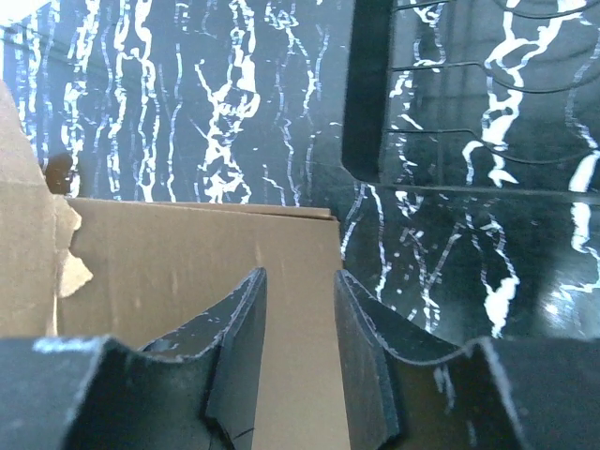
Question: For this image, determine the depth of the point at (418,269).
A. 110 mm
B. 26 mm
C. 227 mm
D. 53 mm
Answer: C

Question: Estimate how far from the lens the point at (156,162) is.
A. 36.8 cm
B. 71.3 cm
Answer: A

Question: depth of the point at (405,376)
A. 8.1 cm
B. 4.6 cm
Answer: B

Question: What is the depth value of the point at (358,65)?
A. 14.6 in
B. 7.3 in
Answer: B

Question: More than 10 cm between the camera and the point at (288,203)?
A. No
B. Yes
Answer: B

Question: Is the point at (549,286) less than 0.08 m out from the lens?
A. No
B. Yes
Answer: A

